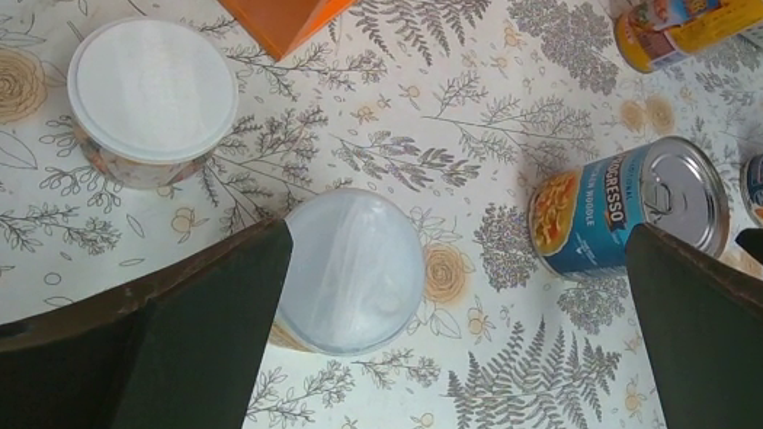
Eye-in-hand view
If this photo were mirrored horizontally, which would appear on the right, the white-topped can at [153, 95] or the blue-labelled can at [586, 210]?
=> The white-topped can
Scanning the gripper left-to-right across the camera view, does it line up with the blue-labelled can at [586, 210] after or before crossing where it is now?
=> After
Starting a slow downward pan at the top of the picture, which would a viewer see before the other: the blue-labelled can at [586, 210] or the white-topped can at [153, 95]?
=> The white-topped can
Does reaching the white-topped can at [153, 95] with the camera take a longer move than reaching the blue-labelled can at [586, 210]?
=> No
